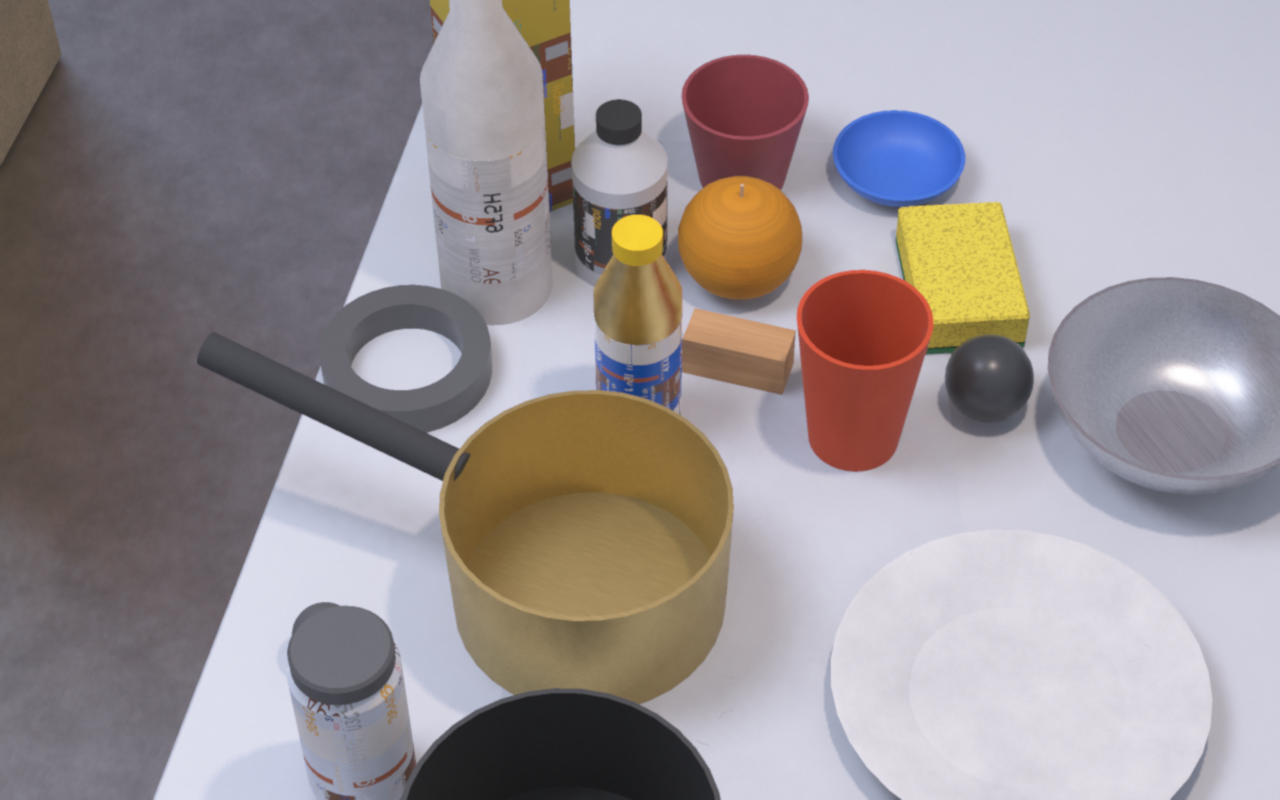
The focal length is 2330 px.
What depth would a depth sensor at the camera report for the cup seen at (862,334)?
1.47 m.
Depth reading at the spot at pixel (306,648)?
1.24 m.
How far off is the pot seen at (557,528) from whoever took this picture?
1.44 m.
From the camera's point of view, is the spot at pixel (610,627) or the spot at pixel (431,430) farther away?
The spot at pixel (431,430).
